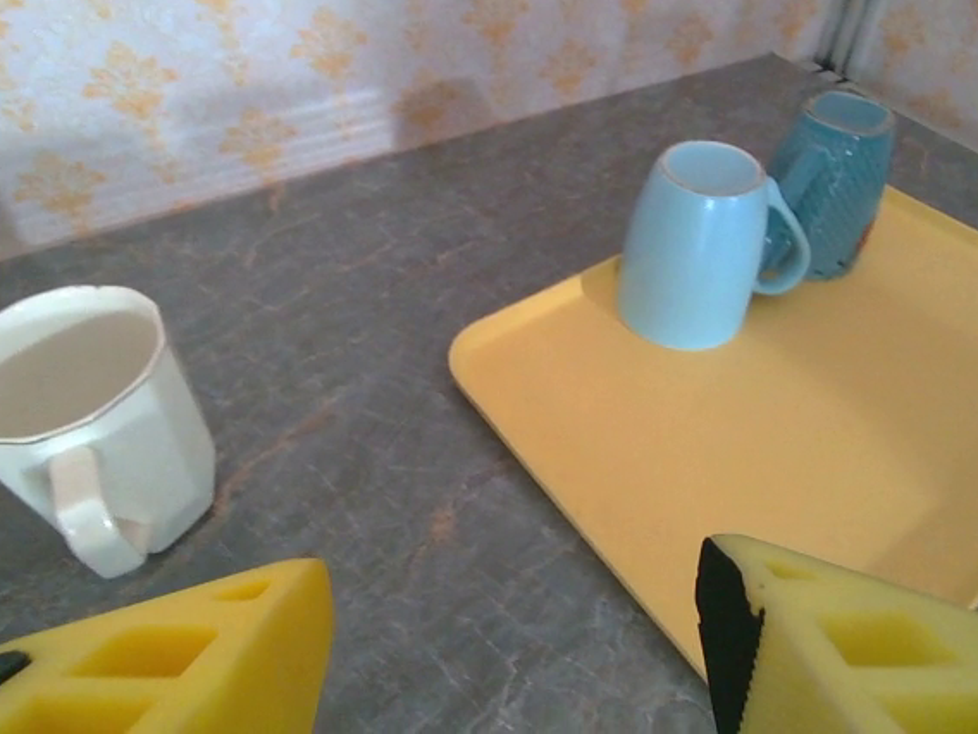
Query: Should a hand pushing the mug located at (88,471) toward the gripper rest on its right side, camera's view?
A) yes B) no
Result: B
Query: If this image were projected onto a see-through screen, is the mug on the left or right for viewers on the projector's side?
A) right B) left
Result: B
